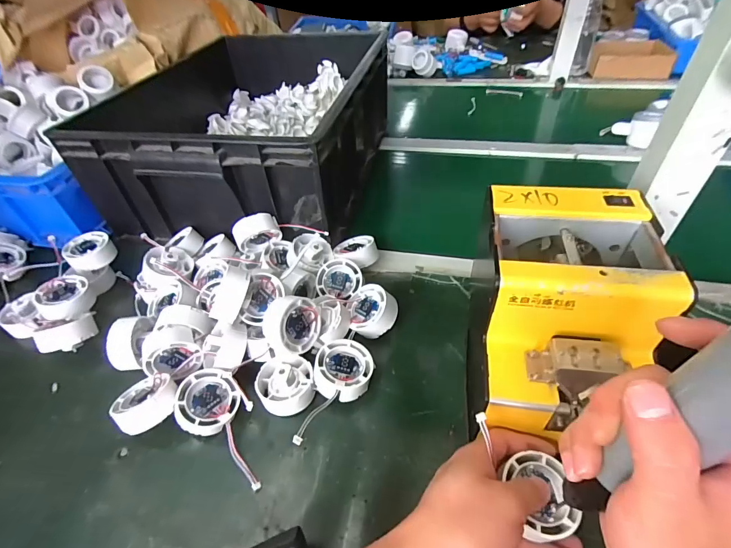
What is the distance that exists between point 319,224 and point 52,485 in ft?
1.22

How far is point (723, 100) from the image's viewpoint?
28.6 cm

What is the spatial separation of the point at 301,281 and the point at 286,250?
7.9 cm

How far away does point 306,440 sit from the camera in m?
0.34

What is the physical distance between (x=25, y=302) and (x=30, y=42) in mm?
587

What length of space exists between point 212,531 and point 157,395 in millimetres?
124

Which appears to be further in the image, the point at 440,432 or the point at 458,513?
the point at 440,432

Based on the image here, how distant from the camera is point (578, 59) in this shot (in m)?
0.91

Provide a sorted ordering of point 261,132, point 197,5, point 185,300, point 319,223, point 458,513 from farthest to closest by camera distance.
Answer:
point 197,5, point 261,132, point 319,223, point 185,300, point 458,513

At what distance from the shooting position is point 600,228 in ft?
1.05

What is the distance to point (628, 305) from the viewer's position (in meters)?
0.25

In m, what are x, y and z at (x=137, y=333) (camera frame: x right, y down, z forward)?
(-0.235, 0.061, 0.394)

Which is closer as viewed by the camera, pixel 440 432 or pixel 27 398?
pixel 440 432

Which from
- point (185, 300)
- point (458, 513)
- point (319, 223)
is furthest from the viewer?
point (319, 223)

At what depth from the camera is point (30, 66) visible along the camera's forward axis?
0.67 metres

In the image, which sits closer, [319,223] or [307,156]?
[307,156]

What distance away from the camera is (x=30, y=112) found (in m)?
0.58

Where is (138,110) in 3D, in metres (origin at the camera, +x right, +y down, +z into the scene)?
(-0.353, -0.255, 0.594)

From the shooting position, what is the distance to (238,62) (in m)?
0.78

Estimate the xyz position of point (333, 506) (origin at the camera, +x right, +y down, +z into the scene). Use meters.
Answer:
(-0.025, 0.183, 0.300)

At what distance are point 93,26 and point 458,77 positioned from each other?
0.82 metres

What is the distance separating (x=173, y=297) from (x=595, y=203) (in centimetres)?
43.6

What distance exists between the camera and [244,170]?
1.480 ft
